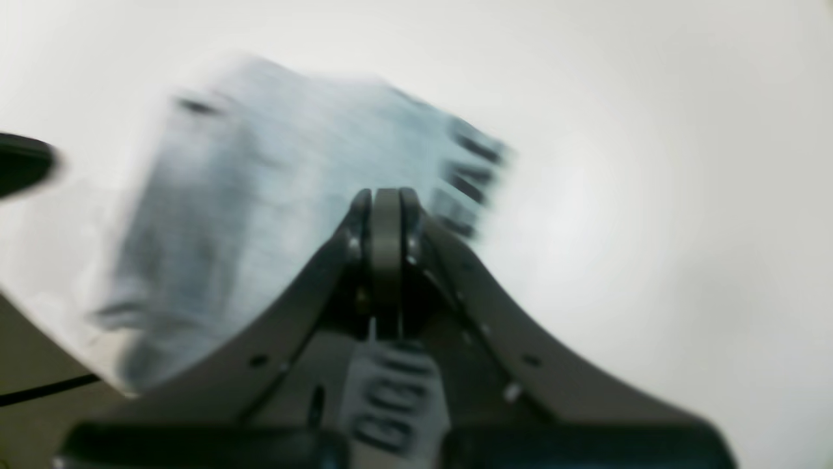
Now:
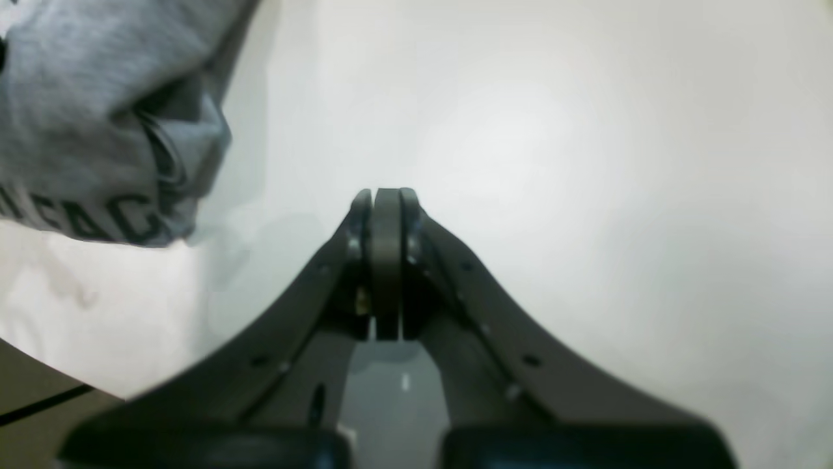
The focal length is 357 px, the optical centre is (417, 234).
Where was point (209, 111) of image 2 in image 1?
hidden
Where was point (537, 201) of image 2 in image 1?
[634, 370]
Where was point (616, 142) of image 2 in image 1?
[719, 336]
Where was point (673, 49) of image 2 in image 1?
[788, 266]
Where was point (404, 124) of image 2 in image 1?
[521, 269]
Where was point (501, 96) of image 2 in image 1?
[618, 267]
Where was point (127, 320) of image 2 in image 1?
hidden
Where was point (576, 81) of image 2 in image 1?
[692, 272]
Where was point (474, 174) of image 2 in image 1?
[579, 330]
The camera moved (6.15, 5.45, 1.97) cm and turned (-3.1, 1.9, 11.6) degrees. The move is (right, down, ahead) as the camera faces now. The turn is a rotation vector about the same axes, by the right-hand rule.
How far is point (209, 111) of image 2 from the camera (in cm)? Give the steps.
In image 1: hidden, so can't triangulate
Depth ≈ 18.9 cm
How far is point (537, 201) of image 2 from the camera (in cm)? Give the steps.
In image 1: (634, 370)
Lens distortion: small
Without the rotation = (634, 370) rotated by (3.1, -1.9, -11.6) degrees = (635, 303)
Shift in y = 303 - 201 = 102 px
Pixels from centre = 303 - 234 = 69 px
Depth = (focal length · move down - pixels from centre · move ahead) / shift = (357 · 5.45 - 69 · 1.97) / 102 = (1945.65 - 135.93) / 102 = 1809.72 / 102 = 17.7 cm
